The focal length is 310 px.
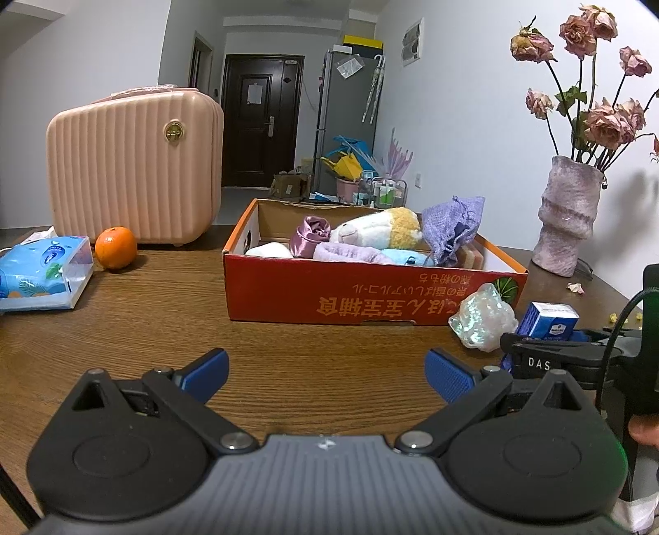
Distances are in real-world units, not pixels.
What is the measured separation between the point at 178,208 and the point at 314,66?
14.903 ft

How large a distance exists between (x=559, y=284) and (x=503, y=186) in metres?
0.68

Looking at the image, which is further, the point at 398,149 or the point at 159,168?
the point at 398,149

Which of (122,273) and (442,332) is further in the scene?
(122,273)

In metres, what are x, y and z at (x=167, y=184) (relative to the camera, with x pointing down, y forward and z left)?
(-0.127, 0.378, 0.226)

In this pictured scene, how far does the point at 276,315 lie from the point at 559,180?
0.59 metres

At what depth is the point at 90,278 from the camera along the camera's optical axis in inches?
12.78

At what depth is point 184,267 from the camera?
38.2 cm

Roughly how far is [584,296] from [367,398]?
508 mm

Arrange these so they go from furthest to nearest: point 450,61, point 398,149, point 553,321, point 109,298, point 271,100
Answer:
point 271,100 > point 398,149 > point 450,61 > point 109,298 > point 553,321

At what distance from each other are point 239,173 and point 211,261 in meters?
4.50

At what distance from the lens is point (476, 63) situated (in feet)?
3.48

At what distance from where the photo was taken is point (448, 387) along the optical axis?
0.368 ft

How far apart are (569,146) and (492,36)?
694mm

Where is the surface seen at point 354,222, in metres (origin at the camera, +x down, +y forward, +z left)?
(-0.065, 0.371, -0.032)

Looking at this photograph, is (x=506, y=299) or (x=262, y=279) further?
(x=506, y=299)

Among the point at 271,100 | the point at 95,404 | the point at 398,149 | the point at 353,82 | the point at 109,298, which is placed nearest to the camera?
the point at 95,404

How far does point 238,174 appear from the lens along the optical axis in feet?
14.61

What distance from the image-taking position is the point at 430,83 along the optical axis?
154.6 centimetres

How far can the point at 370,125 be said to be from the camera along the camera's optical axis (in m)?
2.73

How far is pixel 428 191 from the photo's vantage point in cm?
166.8

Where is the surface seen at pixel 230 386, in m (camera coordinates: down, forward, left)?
(0.084, 0.216, 0.074)

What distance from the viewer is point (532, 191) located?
0.84m
